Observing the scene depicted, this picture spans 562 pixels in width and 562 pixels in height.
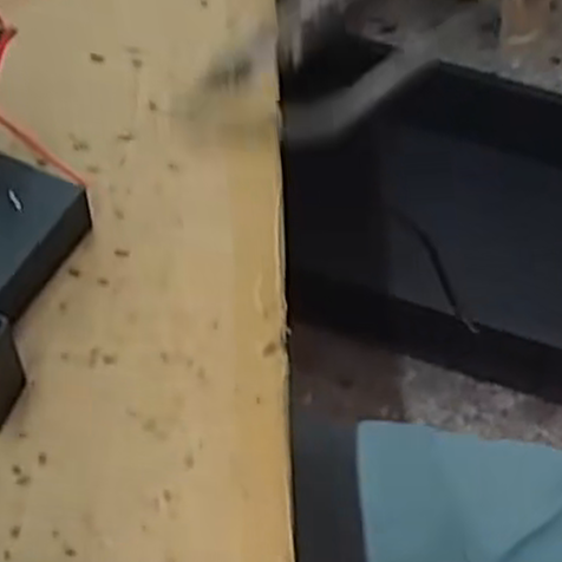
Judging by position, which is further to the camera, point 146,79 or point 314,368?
point 314,368

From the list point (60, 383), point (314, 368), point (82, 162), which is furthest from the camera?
point (314, 368)

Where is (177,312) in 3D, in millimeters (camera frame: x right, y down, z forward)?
(-28, 9, 263)

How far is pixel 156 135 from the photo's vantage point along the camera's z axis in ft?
0.998

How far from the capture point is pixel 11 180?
268 mm

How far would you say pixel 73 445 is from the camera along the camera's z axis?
23.9cm

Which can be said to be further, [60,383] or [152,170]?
[152,170]

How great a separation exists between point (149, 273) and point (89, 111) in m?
0.067

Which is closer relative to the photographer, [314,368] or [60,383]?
[60,383]

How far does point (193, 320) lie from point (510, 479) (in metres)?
0.236

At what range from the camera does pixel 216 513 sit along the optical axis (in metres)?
0.229

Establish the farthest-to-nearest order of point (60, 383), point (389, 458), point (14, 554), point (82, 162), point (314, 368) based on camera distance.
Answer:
point (314, 368) → point (389, 458) → point (82, 162) → point (60, 383) → point (14, 554)

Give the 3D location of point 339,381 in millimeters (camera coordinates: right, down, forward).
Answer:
(72, 125, 1148)

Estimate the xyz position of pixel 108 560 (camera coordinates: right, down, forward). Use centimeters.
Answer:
(-4.0, 6.6, 22.0)

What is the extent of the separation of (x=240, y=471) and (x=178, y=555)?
0.026 m

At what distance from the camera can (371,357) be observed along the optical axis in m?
1.162

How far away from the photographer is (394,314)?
1.081m

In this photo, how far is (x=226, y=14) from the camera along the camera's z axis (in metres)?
0.341

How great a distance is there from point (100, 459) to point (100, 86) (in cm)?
13.6

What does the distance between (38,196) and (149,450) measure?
7.8cm

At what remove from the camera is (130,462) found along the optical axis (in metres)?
0.236

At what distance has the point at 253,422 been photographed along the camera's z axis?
24.3 cm

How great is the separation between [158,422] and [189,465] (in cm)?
1.5
